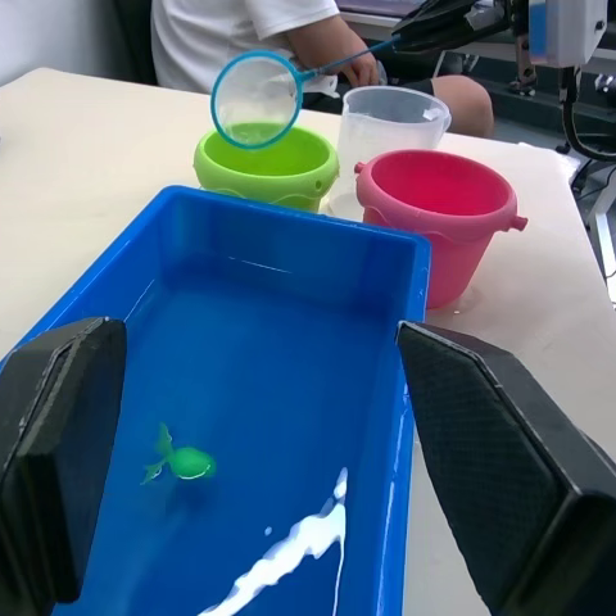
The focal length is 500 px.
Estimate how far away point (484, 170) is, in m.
0.354
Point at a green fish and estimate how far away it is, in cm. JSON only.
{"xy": [189, 462], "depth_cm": 24.1}
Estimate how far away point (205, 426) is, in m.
0.263
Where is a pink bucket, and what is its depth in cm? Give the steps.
Position in the image: (445, 198)
Edge pixels: (398, 151), (479, 259)
Apparent size = √((479 − 398)² + (259 − 151)²) = 135 px
True size ≈ 10.1 cm
Depth = focal length × true size / apparent size = 500 × 10.1 / 135 = 37.4 cm
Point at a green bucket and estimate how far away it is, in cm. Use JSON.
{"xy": [300, 154], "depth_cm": 38.9}
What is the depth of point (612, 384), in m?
0.321
